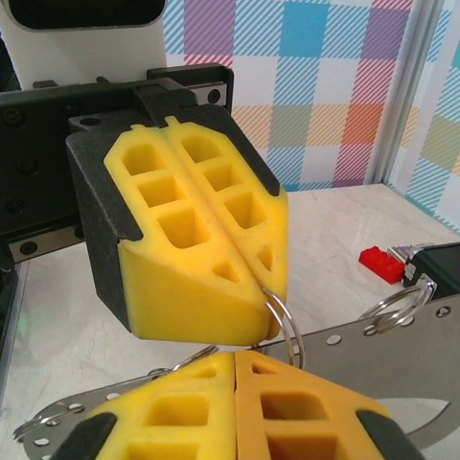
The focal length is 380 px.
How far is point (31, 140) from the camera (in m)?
0.11
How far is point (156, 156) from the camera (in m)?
0.10
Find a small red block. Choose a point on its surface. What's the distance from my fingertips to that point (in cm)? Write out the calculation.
Where the fingertips would meet: at (235, 373), depth ≈ 9.3 cm
Small red block: at (388, 267), depth ≈ 54.1 cm
Ahead = object depth − fingertip depth = 54.1 − 9.3 = 44.8 cm
Right of the fingertips ≈ 22.8 cm
Down from the fingertips ≈ 1.8 cm
Total distance = √(ahead² + right² + down²) = √(44.8² + 22.8² + 1.8²) = 50.3 cm
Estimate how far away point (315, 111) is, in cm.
76.2
